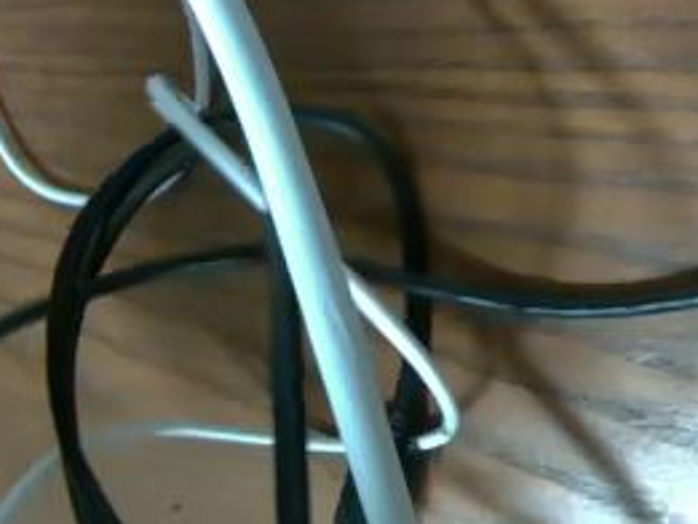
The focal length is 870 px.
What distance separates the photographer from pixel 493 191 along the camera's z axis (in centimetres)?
17.0

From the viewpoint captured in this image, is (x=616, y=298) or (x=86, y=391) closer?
(x=616, y=298)

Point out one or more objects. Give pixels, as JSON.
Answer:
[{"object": "white cable", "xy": [255, 143]}]

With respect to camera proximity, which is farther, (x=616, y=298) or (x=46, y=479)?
(x=46, y=479)

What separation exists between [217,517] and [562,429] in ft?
0.346

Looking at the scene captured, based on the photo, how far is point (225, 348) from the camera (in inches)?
8.66

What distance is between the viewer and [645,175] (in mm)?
151

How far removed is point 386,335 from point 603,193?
0.058 m

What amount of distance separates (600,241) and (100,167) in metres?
0.139

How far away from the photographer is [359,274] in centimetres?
18.7

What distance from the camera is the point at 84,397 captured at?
0.257m

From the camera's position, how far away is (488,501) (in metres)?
0.180

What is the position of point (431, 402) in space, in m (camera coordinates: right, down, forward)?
(0.018, 0.030, 0.184)

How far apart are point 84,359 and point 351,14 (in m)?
0.129

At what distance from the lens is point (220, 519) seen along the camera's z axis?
9.06 inches

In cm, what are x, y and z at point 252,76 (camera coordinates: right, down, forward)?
(-0.8, -1.6, 7.8)

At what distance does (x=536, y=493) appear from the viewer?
0.566 feet

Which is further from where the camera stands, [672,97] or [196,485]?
[196,485]
